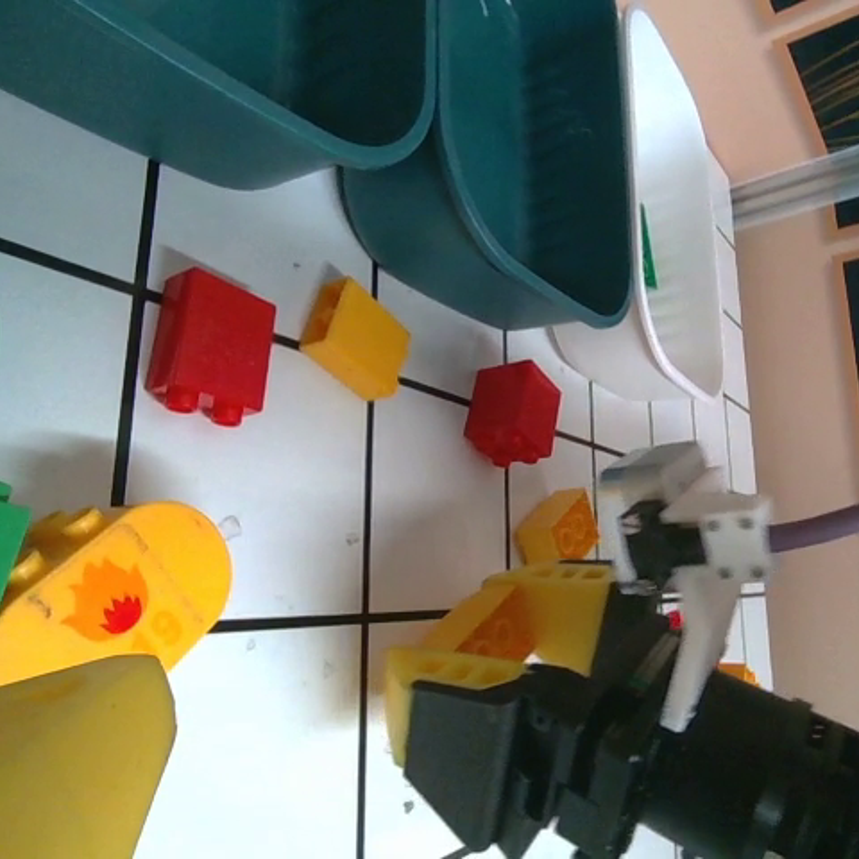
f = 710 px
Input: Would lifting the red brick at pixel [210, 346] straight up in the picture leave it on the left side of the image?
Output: yes
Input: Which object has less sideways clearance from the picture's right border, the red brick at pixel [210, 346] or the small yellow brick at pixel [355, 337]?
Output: the small yellow brick
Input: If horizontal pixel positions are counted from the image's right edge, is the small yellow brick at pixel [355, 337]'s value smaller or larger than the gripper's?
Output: larger
